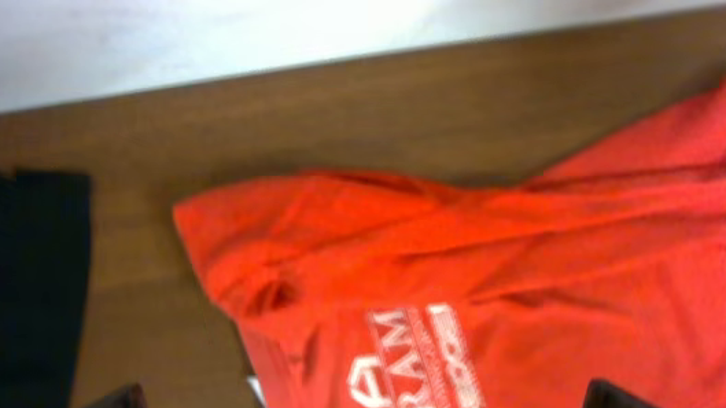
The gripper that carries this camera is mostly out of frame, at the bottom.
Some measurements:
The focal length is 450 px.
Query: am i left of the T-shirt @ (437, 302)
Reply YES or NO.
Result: YES
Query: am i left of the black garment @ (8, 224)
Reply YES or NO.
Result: NO
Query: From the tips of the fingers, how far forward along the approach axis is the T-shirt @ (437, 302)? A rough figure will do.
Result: Something like 8 inches.
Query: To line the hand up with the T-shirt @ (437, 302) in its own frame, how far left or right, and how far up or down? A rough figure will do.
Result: Move the gripper 2 inches right and 4 inches down.
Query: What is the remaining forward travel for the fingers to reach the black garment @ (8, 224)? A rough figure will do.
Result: The black garment @ (8, 224): 9 inches.
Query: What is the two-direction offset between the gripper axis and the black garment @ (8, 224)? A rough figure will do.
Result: Shift 10 inches left and 2 inches down.
